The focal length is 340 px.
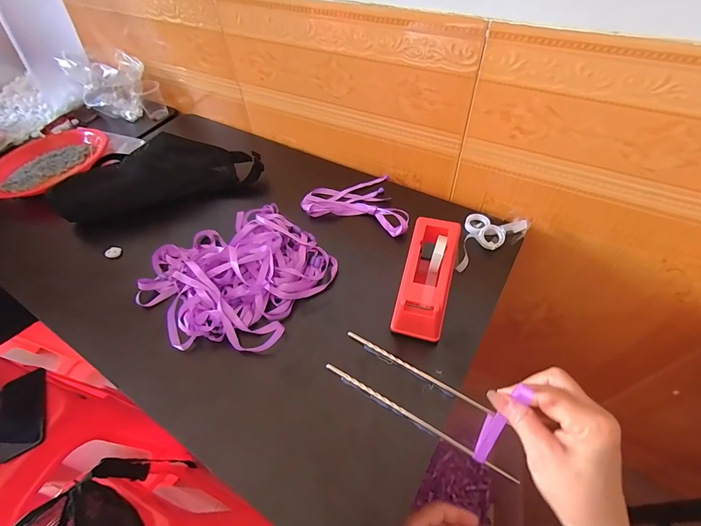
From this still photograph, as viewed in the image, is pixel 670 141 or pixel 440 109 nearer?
pixel 670 141

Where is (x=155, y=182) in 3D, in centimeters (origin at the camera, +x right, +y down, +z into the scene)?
(-34.7, -14.3, 61.0)

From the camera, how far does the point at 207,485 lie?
39.39 inches

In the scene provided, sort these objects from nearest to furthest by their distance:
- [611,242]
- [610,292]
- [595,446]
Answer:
[595,446] < [611,242] < [610,292]

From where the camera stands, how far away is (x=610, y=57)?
368mm

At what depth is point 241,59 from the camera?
642 mm

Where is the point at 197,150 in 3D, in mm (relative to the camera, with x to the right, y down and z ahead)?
(-301, -221, 673)

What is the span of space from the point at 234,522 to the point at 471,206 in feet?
2.734

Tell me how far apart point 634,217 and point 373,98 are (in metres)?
0.418

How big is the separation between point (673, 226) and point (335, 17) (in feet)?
1.786

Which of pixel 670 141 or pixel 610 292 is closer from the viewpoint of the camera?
pixel 670 141

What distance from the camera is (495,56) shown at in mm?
421

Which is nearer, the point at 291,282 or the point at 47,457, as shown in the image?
the point at 291,282

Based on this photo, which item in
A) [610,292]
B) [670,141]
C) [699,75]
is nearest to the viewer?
[699,75]

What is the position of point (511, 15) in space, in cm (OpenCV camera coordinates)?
(18.4, -28.3, 39.2)

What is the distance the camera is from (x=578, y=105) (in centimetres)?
41.4

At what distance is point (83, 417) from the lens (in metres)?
0.749

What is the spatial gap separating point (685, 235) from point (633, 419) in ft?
2.157

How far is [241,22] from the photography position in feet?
1.906

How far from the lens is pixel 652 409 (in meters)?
0.819

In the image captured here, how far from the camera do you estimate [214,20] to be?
0.612 meters

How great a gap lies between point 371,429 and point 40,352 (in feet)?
5.606

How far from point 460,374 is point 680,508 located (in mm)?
769
